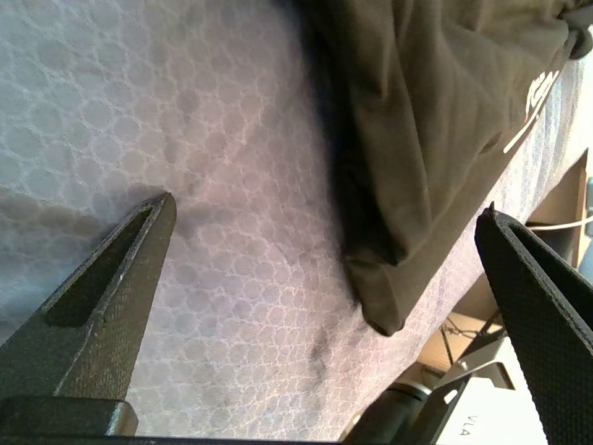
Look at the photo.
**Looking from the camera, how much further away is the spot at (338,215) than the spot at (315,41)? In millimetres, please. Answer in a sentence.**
Depth difference is 31 millimeters.

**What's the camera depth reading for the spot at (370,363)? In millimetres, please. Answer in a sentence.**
The camera is 220 millimeters from the spot at (370,363).

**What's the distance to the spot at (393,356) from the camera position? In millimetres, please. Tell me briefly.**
Close to 247 millimeters.

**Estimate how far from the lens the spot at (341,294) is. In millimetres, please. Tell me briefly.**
Around 185 millimeters.

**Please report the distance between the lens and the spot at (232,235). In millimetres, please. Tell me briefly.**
Looks like 131 millimeters.

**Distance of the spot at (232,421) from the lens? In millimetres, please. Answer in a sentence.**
The depth is 144 millimeters.

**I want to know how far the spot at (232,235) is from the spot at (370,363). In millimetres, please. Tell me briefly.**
Looks like 131 millimeters.

